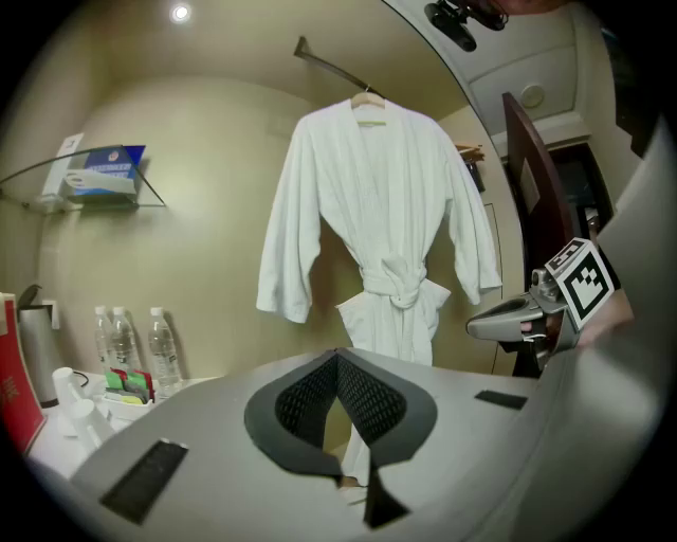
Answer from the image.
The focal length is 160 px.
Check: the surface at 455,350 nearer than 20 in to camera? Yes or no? No.
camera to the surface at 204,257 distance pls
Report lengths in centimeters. Looking through the camera, the surface at 204,257 is about 35.9 cm away.
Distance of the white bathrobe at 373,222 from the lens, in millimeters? The depth of the white bathrobe at 373,222 is 347 mm.
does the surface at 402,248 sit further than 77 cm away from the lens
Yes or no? No.
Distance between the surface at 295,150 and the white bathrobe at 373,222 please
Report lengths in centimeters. The real-world distance between the surface at 295,150 and the white bathrobe at 373,222 is approximately 26.9 cm.
